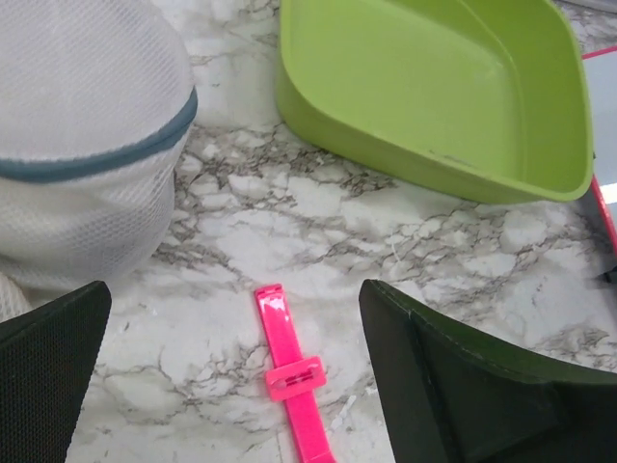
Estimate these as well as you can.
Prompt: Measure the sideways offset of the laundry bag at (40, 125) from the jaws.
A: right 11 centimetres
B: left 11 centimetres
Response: B

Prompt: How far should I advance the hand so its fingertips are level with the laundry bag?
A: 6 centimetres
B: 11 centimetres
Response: B

